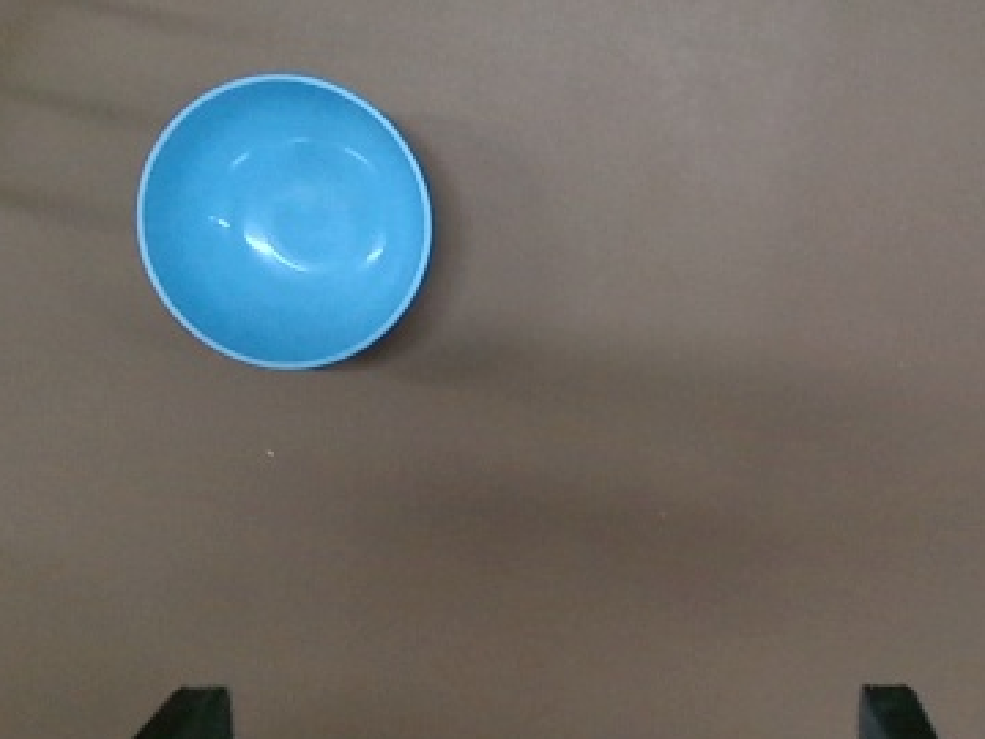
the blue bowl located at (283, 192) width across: 5.3 inches.
